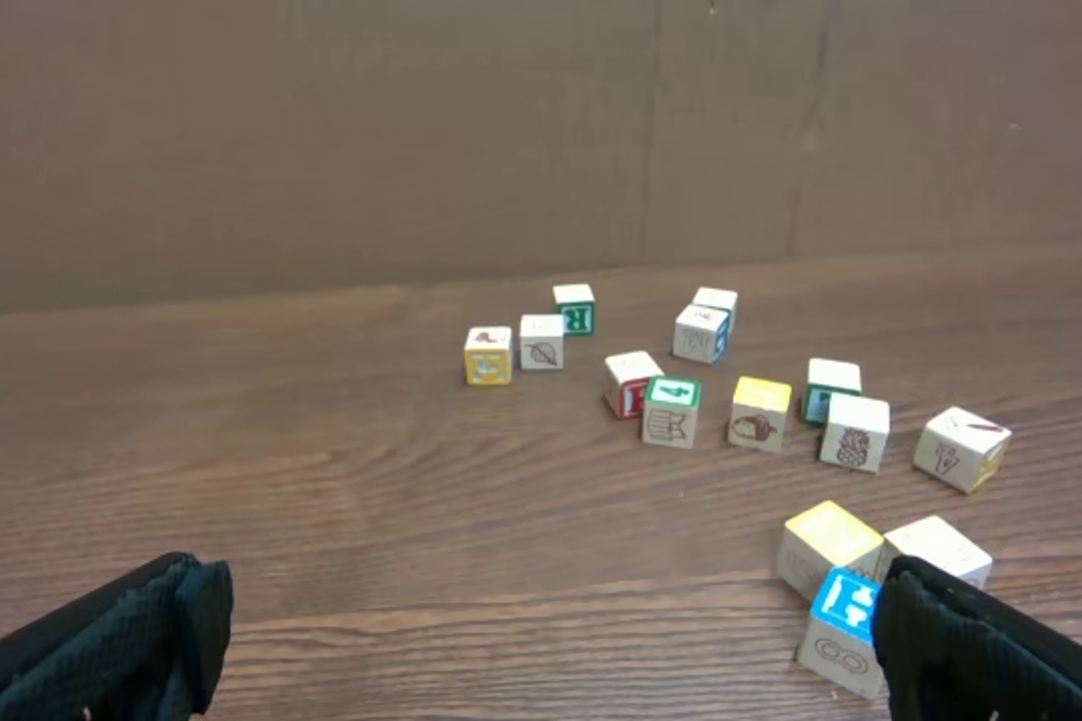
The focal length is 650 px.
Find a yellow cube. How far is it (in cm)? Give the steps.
Location: (830, 539)
Edge pixels: (800, 591), (853, 516)
Size in pixels = √((853 - 800)² + (591 - 516)²) = 92 px
Real size ≈ 4.1 cm
Depth = focal length · real size / size in pixels = 650 · 4.1 / 92 = 29.0 cm
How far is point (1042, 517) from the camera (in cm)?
32.5
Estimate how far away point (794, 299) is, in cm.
55.5
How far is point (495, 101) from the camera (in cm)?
55.8
